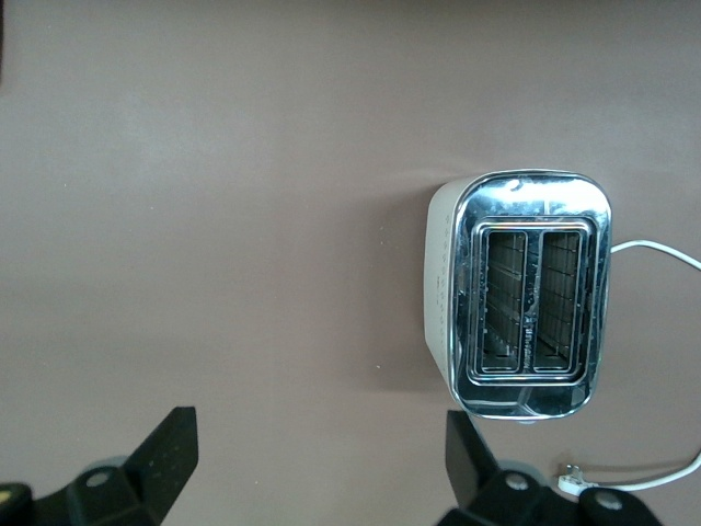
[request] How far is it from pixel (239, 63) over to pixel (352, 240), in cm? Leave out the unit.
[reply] 27.6
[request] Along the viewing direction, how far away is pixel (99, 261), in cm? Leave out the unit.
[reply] 58.7
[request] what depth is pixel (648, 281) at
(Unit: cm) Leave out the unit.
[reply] 58.8
